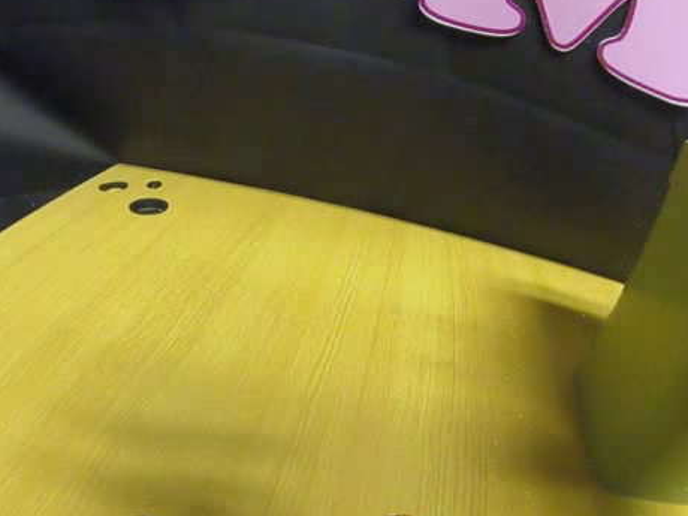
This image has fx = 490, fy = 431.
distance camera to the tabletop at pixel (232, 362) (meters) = 0.383
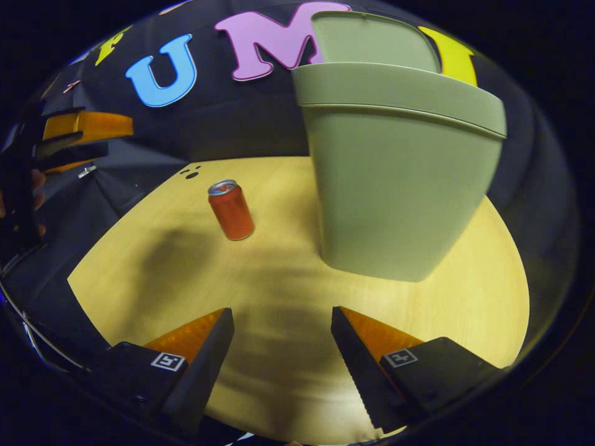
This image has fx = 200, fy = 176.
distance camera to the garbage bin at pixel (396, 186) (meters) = 0.164
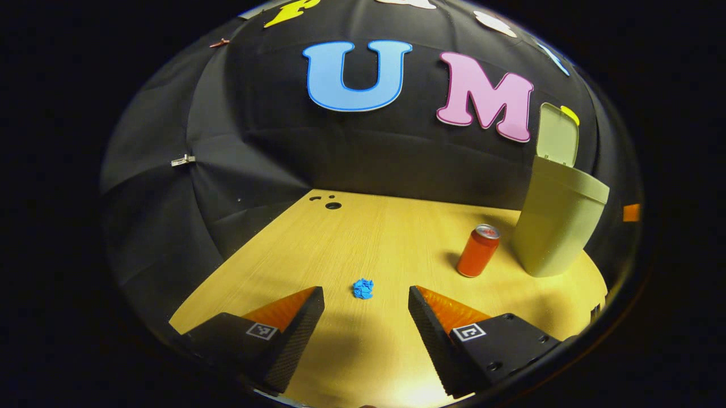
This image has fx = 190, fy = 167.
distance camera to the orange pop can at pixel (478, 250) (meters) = 0.282
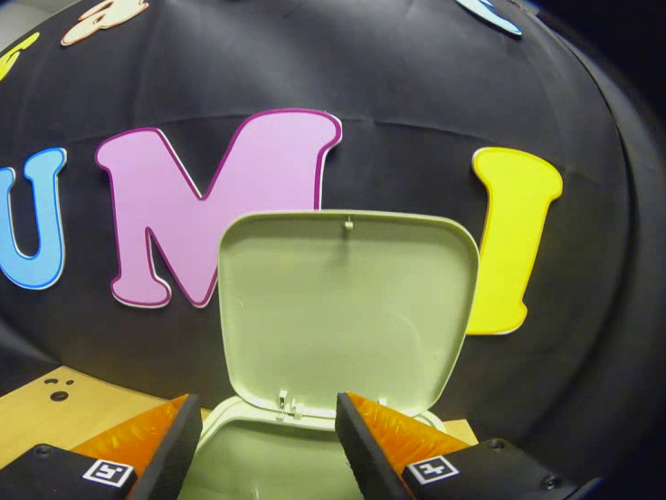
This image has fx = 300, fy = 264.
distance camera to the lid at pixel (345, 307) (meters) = 0.204
